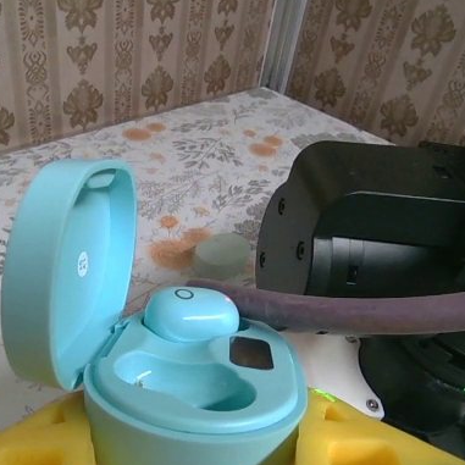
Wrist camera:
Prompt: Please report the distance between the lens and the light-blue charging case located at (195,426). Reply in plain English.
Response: Roughly 6.7 centimetres.

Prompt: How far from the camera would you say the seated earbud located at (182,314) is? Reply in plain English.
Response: About 9.8 centimetres from the camera.

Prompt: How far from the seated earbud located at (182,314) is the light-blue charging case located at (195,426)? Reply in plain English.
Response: I'd say 3.3 centimetres.

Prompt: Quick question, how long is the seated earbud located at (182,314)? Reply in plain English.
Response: About 2.0 centimetres.

